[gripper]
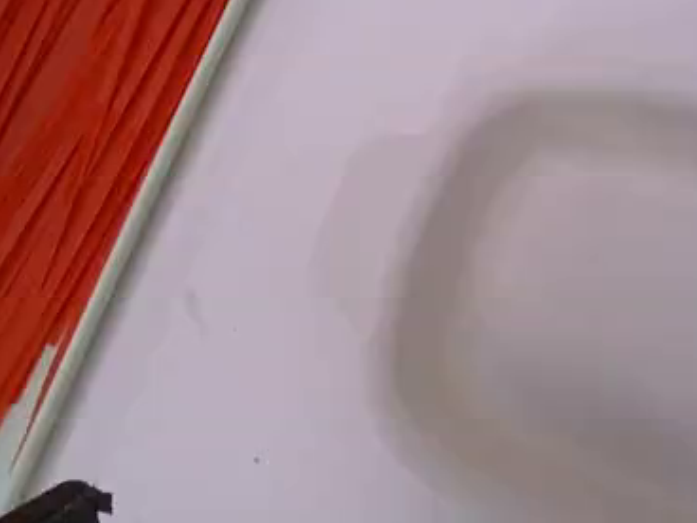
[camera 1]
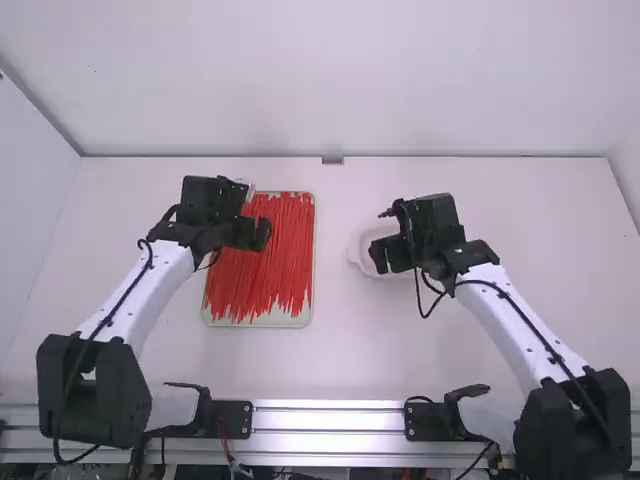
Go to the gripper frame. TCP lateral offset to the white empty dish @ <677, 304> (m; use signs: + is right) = 0.075
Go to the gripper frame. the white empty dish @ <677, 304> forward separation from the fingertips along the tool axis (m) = 0.150
